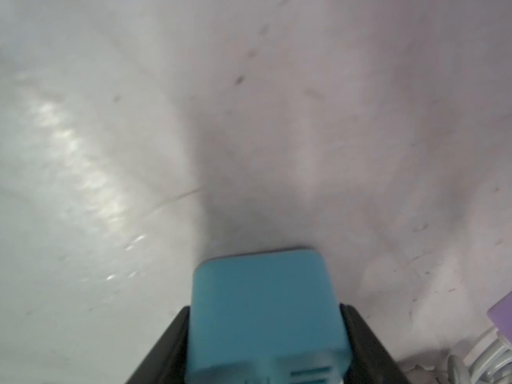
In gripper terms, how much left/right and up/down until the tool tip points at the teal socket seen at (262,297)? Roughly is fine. 0.00 m to the left; 0.02 m up
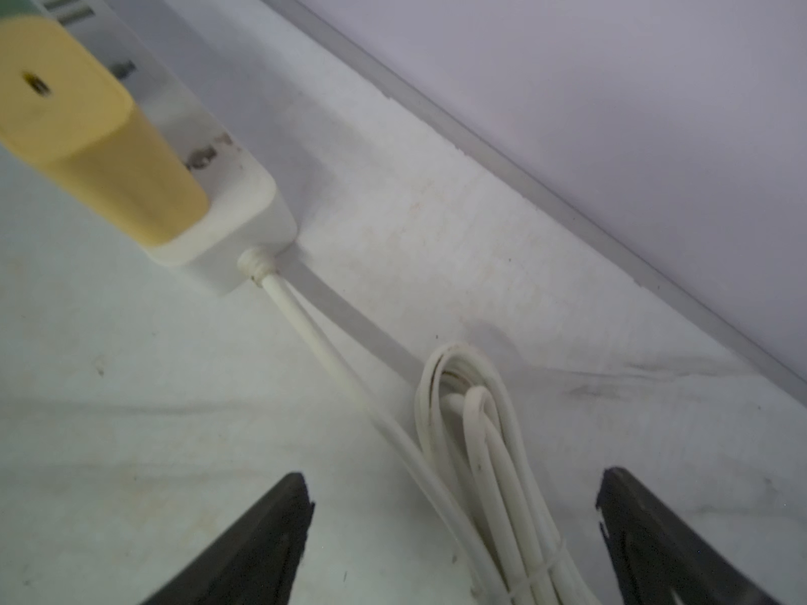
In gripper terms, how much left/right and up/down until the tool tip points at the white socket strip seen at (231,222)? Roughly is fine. 0.08 m to the left; 0.06 m up
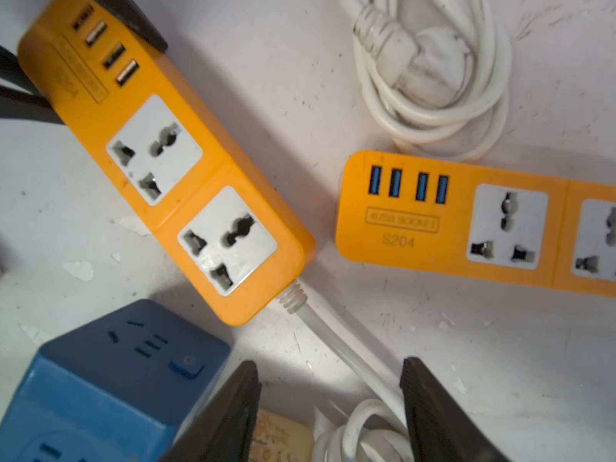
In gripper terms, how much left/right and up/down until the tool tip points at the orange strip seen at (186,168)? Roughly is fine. 0.07 m to the left; 0.06 m up
